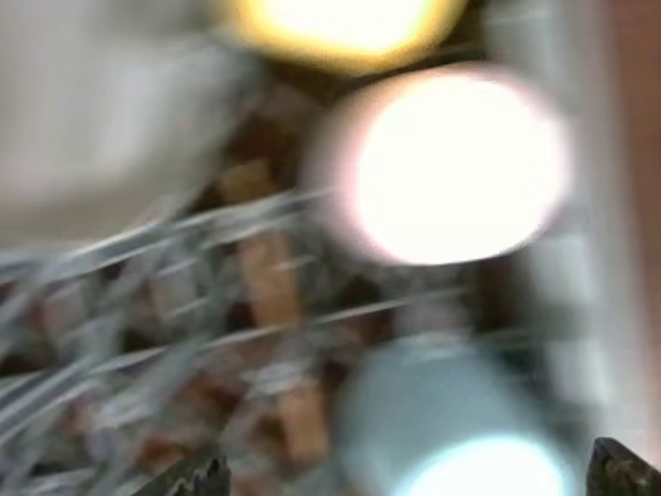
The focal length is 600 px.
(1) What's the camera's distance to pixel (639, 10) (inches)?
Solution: 9.9 inches
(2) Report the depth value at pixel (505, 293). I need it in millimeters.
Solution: 270 millimeters
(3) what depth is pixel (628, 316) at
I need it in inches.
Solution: 10.7 inches
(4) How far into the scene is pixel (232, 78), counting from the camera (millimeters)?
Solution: 261 millimeters
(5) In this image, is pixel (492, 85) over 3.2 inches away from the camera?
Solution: yep
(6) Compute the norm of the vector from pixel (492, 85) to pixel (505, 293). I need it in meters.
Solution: 0.132 meters
